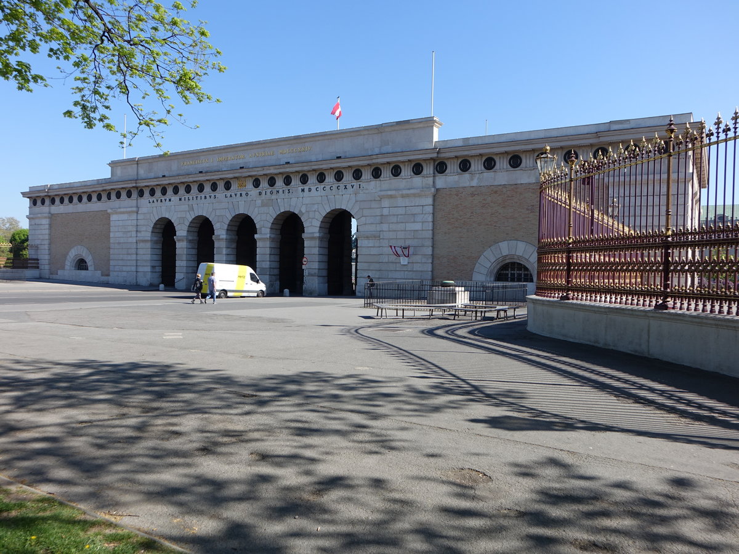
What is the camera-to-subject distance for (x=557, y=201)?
13.0 metres

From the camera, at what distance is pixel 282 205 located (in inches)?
1460

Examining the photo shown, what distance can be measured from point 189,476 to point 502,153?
27370 millimetres

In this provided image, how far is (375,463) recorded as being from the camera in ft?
14.7

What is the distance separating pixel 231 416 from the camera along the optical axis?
5852mm

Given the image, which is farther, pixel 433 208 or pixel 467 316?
pixel 433 208

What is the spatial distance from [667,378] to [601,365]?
1.22 m

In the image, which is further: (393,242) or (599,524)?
(393,242)

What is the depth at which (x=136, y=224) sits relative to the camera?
4338cm

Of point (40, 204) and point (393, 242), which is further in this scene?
point (40, 204)

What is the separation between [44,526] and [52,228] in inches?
2070

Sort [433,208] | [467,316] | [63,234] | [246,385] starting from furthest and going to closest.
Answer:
[63,234] > [433,208] > [467,316] > [246,385]

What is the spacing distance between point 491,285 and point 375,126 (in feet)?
39.5

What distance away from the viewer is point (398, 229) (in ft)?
107

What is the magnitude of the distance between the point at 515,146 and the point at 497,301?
26.4 ft

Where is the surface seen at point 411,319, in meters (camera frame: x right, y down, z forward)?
(1.41, 1.41, 18.61)

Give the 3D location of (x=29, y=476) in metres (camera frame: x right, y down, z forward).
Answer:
(-2.53, 1.48, 4.16)

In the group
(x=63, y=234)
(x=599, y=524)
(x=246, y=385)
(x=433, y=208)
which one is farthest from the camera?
(x=63, y=234)

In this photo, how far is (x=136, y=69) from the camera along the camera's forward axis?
849cm

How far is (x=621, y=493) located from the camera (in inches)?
155

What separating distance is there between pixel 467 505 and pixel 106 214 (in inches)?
1873

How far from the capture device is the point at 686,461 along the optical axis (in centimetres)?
462

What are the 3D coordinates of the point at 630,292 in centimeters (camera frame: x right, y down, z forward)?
(473, 27, 1011)
